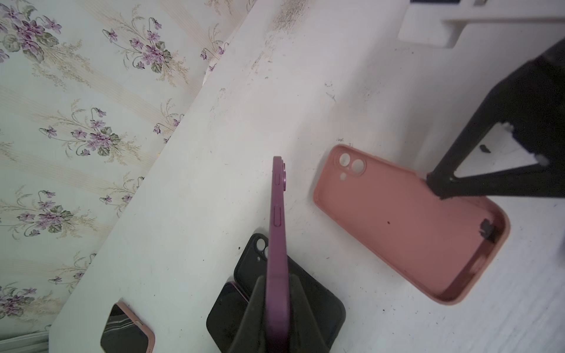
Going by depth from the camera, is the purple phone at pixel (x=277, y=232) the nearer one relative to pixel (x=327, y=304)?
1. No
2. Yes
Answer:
2
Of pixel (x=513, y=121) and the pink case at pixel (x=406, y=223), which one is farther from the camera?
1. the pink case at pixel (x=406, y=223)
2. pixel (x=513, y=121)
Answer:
1
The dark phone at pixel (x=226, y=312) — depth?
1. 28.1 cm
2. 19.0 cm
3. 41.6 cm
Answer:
1
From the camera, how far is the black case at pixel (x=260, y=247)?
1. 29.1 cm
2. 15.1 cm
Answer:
1
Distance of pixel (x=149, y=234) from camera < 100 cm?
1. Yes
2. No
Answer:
1
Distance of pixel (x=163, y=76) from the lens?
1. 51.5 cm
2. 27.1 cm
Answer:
1
